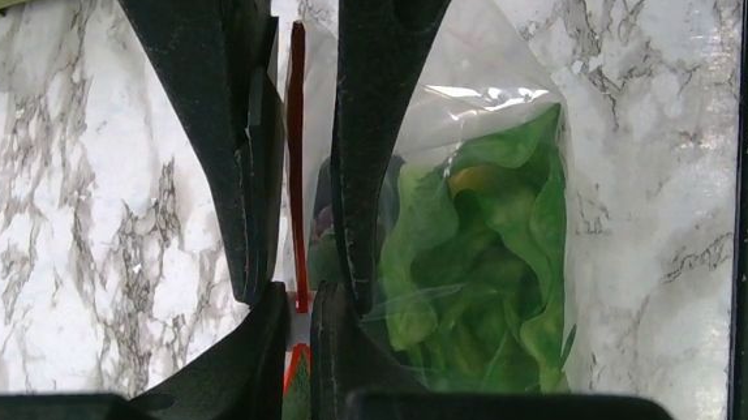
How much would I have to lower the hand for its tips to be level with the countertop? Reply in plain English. I'd estimate 222 millimetres.
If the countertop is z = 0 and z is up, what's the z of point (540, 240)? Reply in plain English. Its height is 165 millimetres.
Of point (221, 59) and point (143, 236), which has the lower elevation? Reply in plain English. It's point (143, 236).
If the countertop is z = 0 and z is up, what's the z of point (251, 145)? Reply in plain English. Its height is 267 millimetres.
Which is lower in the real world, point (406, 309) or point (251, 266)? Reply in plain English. It's point (406, 309).
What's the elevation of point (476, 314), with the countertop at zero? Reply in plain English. It's 165 millimetres up.
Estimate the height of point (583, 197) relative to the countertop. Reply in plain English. It's 0 millimetres up.
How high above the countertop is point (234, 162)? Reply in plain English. Its height is 269 millimetres.
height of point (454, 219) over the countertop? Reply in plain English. Its height is 184 millimetres.
